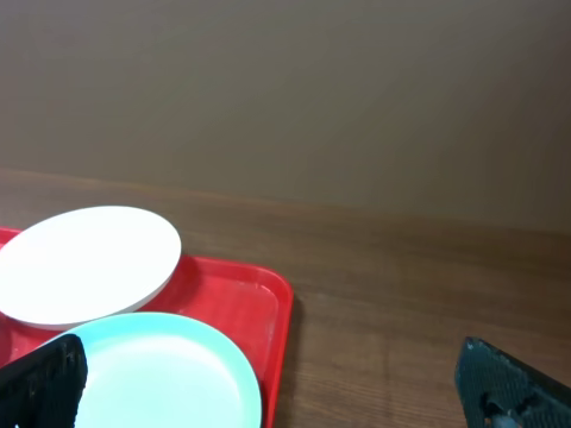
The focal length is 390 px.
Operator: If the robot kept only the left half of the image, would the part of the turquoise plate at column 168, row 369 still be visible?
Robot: yes
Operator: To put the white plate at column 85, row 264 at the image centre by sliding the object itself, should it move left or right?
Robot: right
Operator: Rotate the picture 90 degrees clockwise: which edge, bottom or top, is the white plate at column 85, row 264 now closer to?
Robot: top
